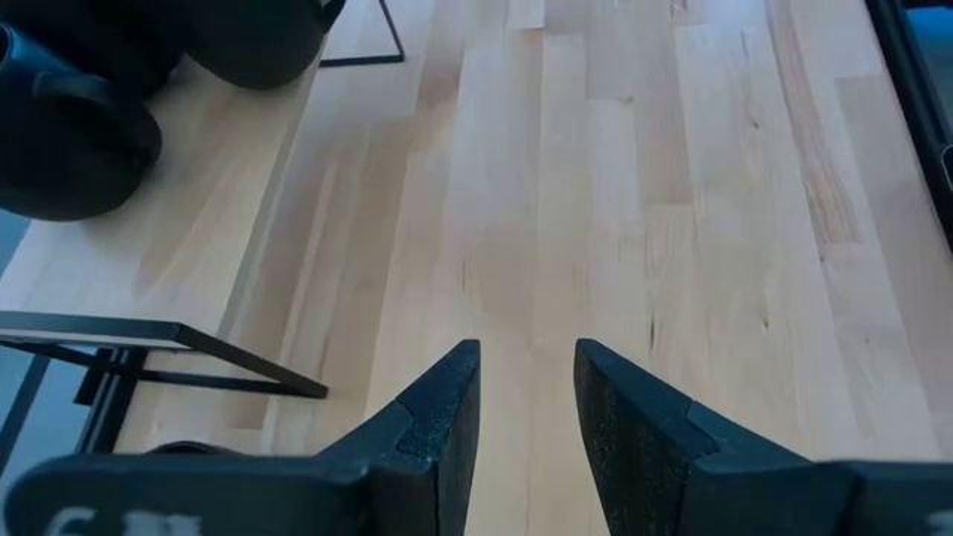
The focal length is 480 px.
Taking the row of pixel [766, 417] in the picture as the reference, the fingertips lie above it.
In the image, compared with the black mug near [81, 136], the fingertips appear lower.
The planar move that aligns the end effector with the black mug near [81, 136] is 9.9in left and 1.4in up.
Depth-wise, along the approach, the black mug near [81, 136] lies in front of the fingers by 7.9in.
